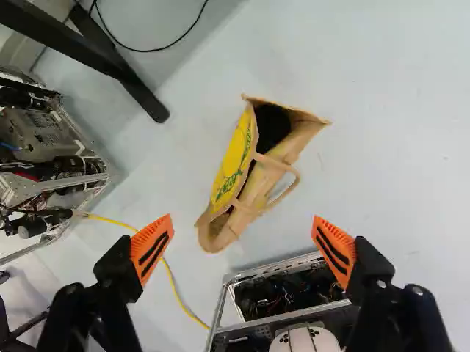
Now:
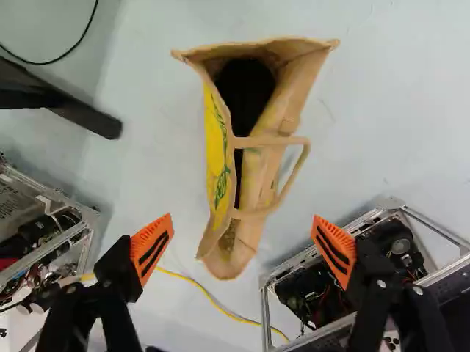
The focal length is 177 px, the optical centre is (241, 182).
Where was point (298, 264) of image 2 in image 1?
[261, 273]
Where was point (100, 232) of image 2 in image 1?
[107, 190]
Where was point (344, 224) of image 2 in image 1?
[307, 254]
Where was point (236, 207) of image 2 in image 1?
[237, 198]
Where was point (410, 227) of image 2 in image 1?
hidden
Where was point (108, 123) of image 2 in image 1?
[159, 109]
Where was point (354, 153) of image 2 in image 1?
[330, 200]
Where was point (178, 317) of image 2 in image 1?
hidden
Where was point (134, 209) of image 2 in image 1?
[145, 181]
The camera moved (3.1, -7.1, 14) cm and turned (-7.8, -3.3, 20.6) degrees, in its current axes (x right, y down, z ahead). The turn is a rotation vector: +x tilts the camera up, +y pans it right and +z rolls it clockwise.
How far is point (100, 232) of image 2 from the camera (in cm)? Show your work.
Same point in image 1: (107, 190)
Lens distortion: small
Corrected for the turn = (107, 190) rotated by (7.8, 3.3, -20.6) degrees = (130, 209)
Parallax in x = 130 − 100 = 30 px
Pixels from centre = 130 − 241 = -111 px
Depth = (focal length × move right − pixels from centre × move ahead) / parallax = (177 × 3.1 − (-111) × 14) / 30 = (548.7 − (-1554)) / 30 = 2102.7 / 30 = 70.1 cm
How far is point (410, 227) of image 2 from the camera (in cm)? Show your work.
Same point in image 1: hidden, so can't triangulate
Depth ≈ 55.9 cm
